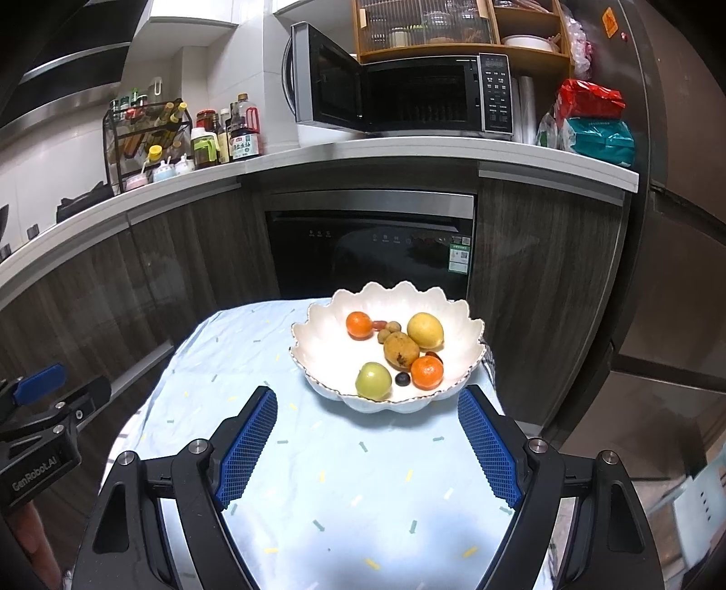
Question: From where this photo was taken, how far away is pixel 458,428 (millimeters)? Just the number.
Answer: 310

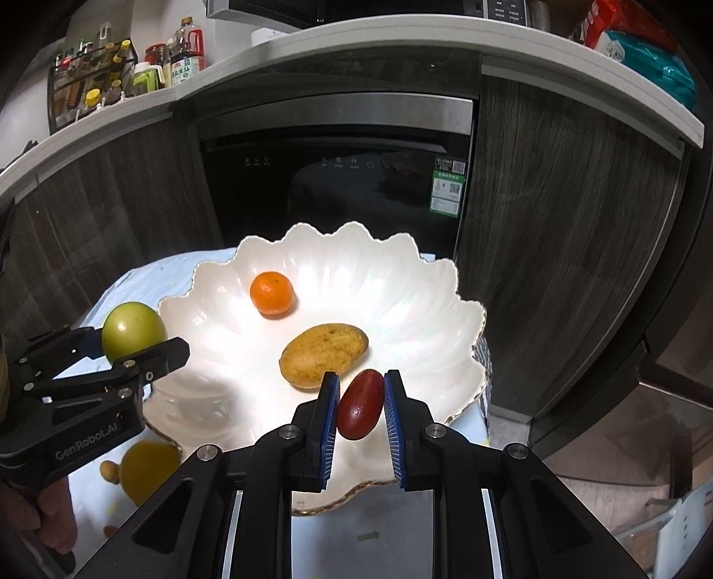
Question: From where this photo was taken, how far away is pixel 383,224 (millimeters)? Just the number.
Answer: 435

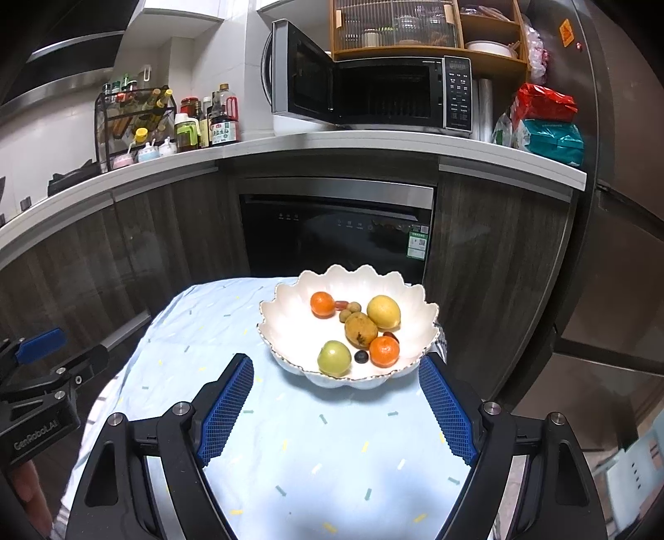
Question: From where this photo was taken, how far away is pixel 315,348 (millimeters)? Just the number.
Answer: 402

